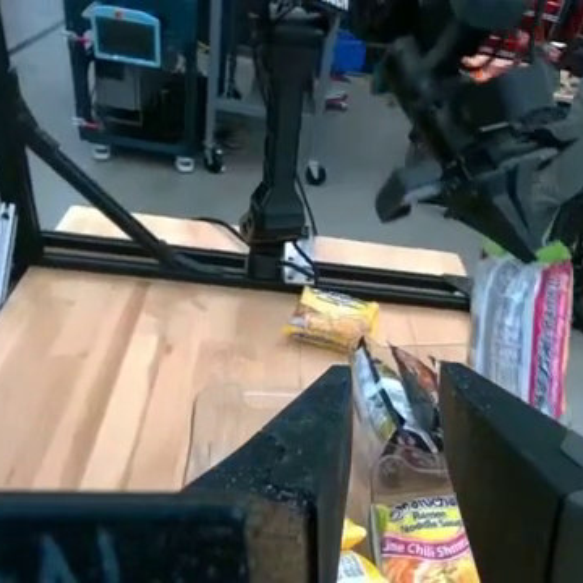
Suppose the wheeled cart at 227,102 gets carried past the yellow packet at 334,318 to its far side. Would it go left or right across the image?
right
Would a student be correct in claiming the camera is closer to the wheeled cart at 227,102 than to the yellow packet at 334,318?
no
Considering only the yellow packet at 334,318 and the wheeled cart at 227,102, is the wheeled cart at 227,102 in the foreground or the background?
the background
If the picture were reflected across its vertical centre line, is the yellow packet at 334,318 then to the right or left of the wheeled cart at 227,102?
left
